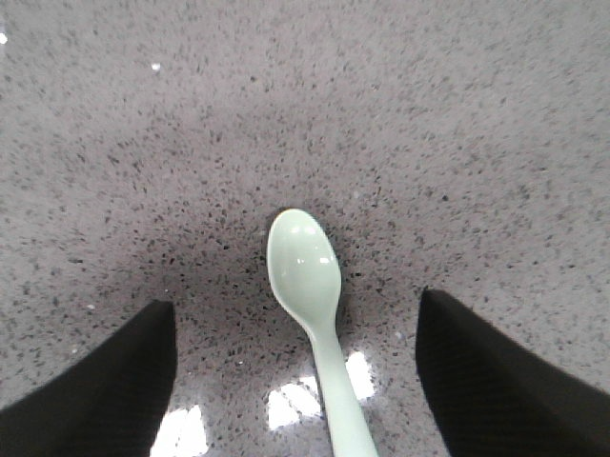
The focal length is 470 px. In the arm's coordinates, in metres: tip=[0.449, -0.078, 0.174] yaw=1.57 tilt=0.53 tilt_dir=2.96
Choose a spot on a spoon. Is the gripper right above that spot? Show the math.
Spoon: pixel (301, 261)
Going straight down, the gripper lands at: (265, 302)
Error right in the image ≈ 0.016 m
Error up in the image ≈ 0.020 m
Image right, in the arm's axes = (cos(yaw), sin(yaw)) = (cos(1.57), sin(1.57)) = (0.001, 1.000)
Image up, in the arm's axes = (-sin(yaw), cos(yaw)) = (-1.000, 0.001)
Move = error right · image right + error up · image up = 0.016 · (0.001, 1.000) + 0.020 · (-1.000, 0.001) = (-0.020, 0.016) m
New position = tip + move = (0.449, -0.078) + (-0.020, 0.016) = (0.429, -0.062) m
Distance to move = √((-0.020)² + 0.016²) = 0.026 m
Lined up (within 0.02 m)? 0.026 ≥ 0.02, so no
